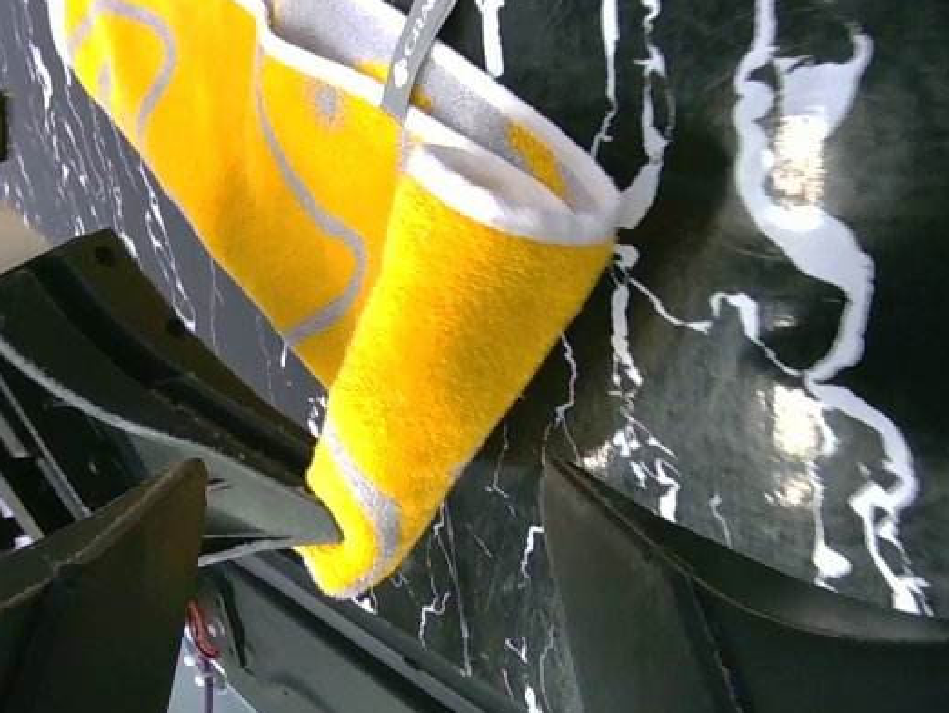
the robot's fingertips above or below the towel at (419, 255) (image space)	below
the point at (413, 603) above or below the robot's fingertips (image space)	below
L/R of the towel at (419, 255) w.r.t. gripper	right
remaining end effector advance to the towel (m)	0.039
